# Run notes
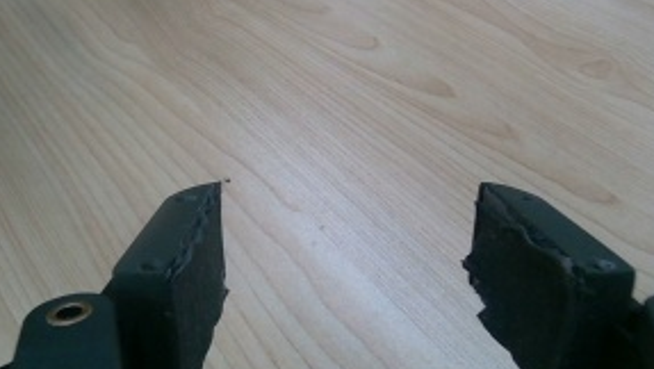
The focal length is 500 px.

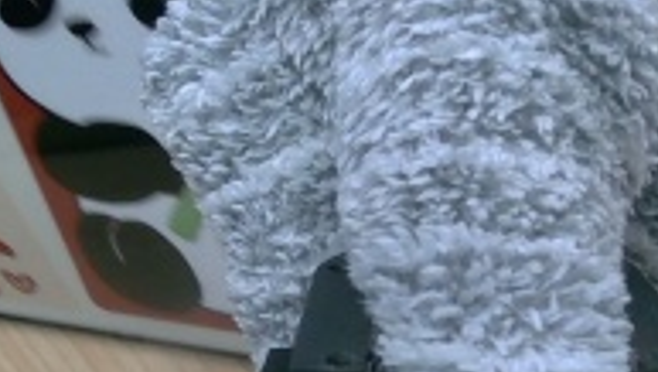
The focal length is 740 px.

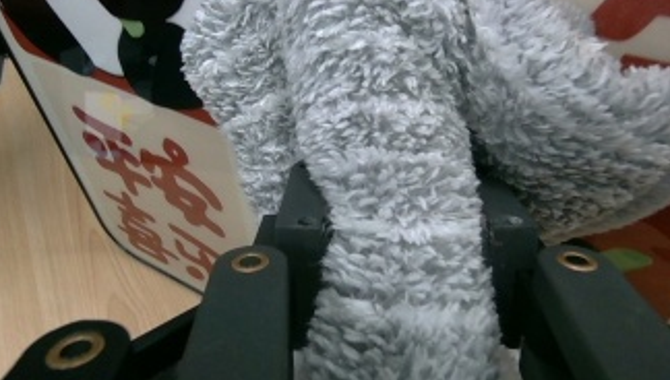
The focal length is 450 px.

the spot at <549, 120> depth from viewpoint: 77 millimeters
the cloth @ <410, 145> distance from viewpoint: 79 millimeters
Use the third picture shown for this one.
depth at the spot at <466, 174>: 80 millimeters
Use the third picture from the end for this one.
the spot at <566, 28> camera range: 256 millimeters
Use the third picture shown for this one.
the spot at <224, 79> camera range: 99 millimeters
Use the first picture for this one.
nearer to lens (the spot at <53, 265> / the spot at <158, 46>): The spot at <53, 265>
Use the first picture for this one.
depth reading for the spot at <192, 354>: 78 millimeters
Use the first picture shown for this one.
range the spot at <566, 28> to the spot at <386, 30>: 90 millimeters
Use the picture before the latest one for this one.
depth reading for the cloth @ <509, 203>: 79 millimeters
